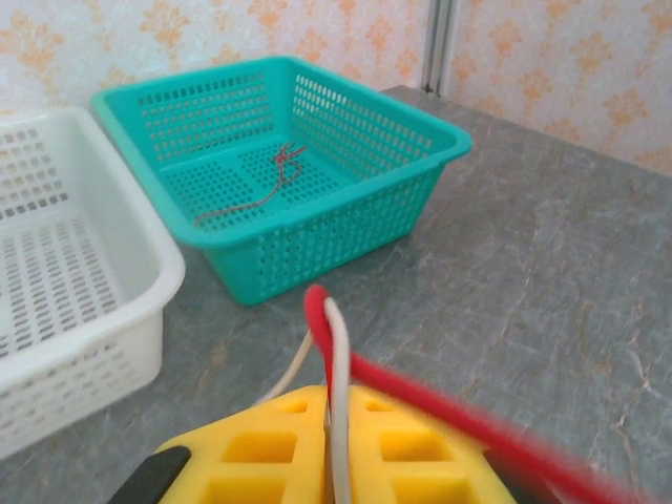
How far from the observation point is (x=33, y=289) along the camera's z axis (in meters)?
0.362

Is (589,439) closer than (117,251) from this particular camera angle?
Yes

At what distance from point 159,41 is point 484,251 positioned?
446 mm

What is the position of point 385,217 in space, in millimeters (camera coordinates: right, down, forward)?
(48, -31, 363)

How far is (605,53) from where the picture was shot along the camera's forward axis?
0.582m

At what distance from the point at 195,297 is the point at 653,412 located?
0.351 metres

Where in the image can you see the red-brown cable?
(281, 167)

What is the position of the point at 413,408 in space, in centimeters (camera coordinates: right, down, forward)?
(1.5, 2.9, 7.7)

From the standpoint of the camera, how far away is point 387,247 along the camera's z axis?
0.409m

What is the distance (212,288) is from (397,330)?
0.166m

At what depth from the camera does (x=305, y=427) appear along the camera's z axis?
0.071 m

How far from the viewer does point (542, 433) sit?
0.264 metres

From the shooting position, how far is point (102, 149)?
35.0 centimetres

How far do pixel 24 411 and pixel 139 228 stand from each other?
0.120 meters

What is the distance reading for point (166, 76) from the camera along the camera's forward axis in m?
0.516

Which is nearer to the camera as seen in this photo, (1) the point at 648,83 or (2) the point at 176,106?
(2) the point at 176,106

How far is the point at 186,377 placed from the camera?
0.299 metres

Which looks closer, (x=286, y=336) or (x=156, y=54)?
(x=286, y=336)
